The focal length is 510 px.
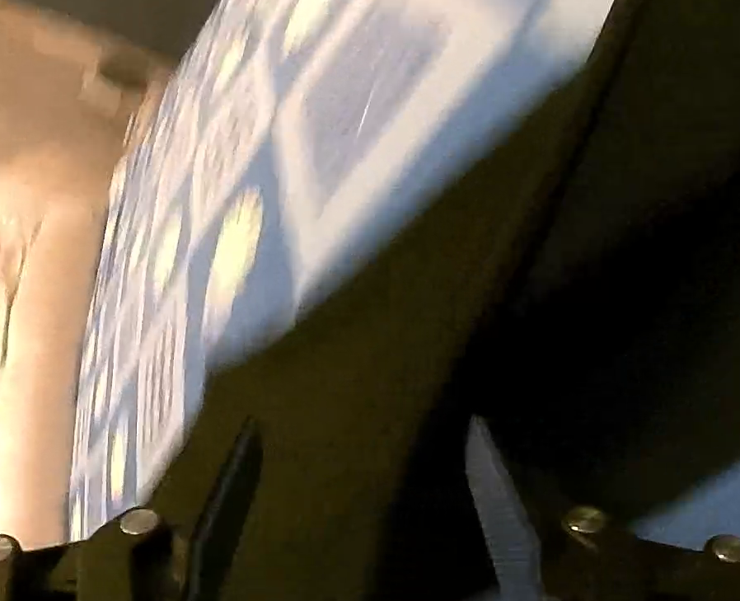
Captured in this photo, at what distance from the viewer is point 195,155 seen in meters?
0.784

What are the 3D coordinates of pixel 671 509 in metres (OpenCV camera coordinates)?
(0.088, 0.061, 0.120)

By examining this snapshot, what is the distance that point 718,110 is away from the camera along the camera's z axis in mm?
130

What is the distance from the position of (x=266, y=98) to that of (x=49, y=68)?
276.4cm

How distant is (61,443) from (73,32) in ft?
8.582

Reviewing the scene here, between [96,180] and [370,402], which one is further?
[96,180]

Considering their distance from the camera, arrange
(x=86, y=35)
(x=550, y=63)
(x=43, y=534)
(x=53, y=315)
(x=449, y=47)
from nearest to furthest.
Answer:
(x=550, y=63), (x=449, y=47), (x=43, y=534), (x=53, y=315), (x=86, y=35)

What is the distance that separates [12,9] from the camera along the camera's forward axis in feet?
7.129

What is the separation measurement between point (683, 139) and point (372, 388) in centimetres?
18.1

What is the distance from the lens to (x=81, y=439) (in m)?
1.074

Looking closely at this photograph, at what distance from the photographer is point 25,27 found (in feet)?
7.545

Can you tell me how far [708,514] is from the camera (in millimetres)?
115

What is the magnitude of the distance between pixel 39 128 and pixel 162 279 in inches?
81.76

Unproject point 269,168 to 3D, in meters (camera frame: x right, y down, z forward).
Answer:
(-0.097, -0.128, 0.476)

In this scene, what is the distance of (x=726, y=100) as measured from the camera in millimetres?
129

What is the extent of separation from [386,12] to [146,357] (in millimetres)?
569

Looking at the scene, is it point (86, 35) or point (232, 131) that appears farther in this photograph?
point (86, 35)

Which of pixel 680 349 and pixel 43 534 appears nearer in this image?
pixel 680 349

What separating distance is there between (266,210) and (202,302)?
0.145 m

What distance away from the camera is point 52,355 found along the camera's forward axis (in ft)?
4.197

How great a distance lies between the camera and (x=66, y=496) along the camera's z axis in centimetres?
107.1

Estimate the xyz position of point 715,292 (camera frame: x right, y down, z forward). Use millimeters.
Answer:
(103, -2, 126)

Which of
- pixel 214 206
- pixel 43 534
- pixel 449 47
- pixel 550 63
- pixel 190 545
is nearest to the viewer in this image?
pixel 190 545
